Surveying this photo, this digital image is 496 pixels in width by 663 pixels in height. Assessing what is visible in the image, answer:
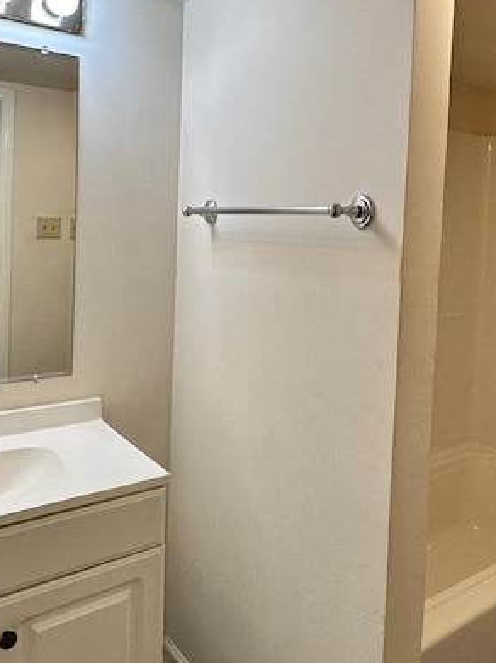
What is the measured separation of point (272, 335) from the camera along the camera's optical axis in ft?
5.09

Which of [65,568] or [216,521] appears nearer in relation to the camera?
[65,568]

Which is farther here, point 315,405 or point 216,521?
point 216,521

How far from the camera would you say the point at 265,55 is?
1.47m

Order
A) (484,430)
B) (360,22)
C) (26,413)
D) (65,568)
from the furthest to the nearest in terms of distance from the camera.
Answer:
(484,430) → (26,413) → (65,568) → (360,22)

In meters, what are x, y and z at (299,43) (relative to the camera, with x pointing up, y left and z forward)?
(0.71, -0.13, 1.35)

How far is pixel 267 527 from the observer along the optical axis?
5.36 feet

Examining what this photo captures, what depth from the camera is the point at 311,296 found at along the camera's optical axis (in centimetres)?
141

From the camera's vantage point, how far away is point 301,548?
1.52 meters

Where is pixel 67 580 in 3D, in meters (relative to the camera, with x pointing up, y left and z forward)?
(-0.53, 0.40, 1.43)

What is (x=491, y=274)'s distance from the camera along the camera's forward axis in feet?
8.97

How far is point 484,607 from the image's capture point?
1637 millimetres

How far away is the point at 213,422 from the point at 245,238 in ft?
1.89

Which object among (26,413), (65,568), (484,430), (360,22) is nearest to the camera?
(360,22)

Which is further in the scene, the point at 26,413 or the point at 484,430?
the point at 484,430

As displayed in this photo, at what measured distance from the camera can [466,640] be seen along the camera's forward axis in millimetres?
1596

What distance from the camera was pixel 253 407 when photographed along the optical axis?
165 cm

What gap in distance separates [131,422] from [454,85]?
1985 mm

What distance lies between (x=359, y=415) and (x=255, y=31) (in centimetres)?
103

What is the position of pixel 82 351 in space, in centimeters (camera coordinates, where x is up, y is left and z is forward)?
(-4, 50, 186)

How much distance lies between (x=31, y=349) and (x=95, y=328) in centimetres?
20

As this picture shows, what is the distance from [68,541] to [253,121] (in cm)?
111

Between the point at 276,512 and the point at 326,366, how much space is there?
1.47ft
